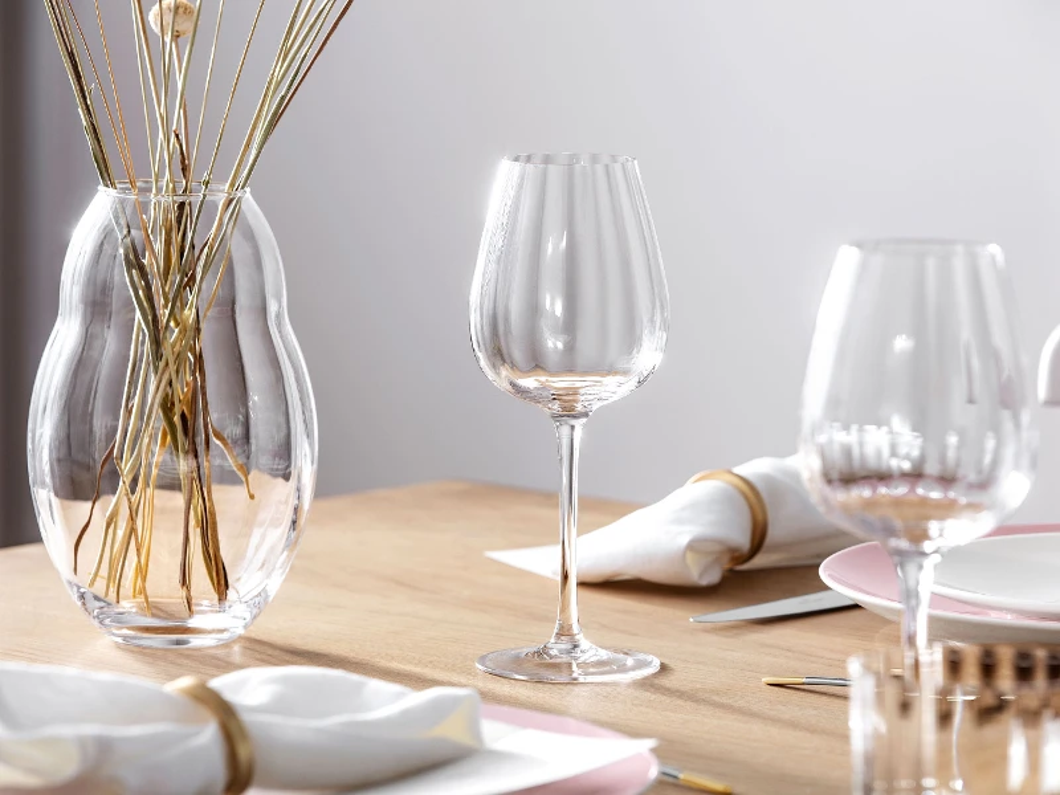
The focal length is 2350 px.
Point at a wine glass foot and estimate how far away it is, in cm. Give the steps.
Position in the image: (569, 664)
Edge pixels: (476, 663), (659, 664)
Apparent size = √((659 - 476)² + (664 - 663)²) = 183 px
Real size ≈ 7.8 cm
Depth = focal length · real size / apparent size = 2350 · 7.8 / 183 = 100.2 cm
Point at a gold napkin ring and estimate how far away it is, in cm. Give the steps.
Position in the image: (751, 505)
Edge pixels: (725, 469), (759, 551)
Apparent size = √((759 - 725)² + (551 - 469)²) = 89 px
Real size ≈ 4.6 cm
Depth = focal length · real size / apparent size = 2350 · 4.6 / 89 = 121.5 cm
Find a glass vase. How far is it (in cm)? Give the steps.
Position in the image: (171, 418)
Edge pixels: (171, 644), (179, 187)
Apparent size = √((179 - 171)² + (644 - 187)²) = 457 px
Real size ≈ 19.8 cm
Depth = focal length · real size / apparent size = 2350 · 19.8 / 457 = 101.8 cm
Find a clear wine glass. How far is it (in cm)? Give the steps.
Position in the image: (570, 341)
Edge pixels: (570, 154), (570, 679)
Apparent size = 679 - 154 = 525 px
Real size ≈ 22.2 cm
Depth = focal length · real size / apparent size = 2350 · 22.2 / 525 = 99.4 cm
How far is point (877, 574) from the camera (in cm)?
108.8
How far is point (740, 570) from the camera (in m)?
1.225
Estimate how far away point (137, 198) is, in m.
1.014
